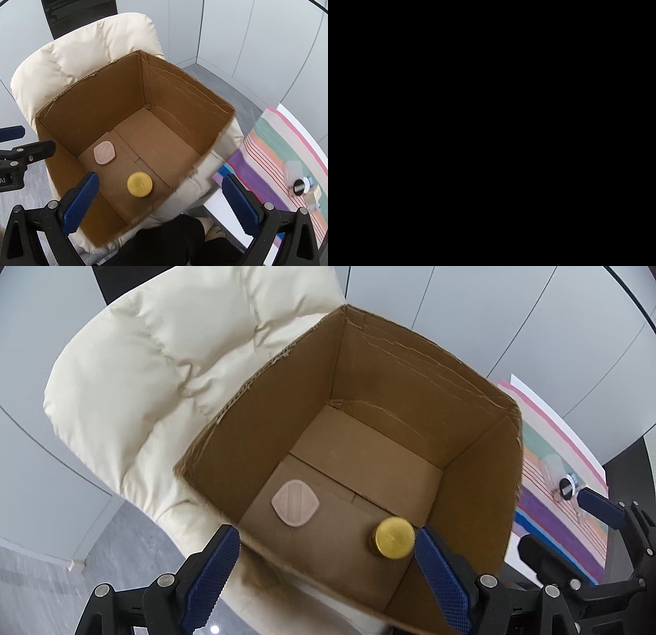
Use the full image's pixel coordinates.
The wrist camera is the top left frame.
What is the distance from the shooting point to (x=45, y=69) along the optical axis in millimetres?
290

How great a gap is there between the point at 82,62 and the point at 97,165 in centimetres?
31.0

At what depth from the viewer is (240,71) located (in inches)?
40.15

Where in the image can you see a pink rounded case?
(104, 153)

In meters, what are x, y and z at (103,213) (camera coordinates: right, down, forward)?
(-0.121, 0.164, 0.249)

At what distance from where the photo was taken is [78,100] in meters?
0.285

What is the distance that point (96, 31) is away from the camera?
33.9 cm

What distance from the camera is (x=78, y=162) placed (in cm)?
37.2

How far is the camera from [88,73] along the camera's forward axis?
392mm

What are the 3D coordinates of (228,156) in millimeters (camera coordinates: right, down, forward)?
(177, 64, 378)

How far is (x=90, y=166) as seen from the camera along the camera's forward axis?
379mm

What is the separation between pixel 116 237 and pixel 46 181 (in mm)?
991

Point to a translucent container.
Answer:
(291, 171)

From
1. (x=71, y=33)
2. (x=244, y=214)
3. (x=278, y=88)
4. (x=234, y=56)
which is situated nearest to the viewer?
(x=244, y=214)

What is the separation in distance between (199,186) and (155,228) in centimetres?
16.6

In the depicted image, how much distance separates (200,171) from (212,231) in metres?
0.415

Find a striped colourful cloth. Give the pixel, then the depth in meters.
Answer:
(279,153), 0.367 meters

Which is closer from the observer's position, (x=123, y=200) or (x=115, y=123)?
(x=123, y=200)

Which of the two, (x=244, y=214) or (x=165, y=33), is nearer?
(x=244, y=214)

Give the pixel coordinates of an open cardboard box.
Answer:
[183, 86]

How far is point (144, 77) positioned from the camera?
1.245 feet

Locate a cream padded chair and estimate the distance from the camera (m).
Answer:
[82, 53], 0.344 m

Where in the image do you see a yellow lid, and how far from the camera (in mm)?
(139, 185), 300 mm
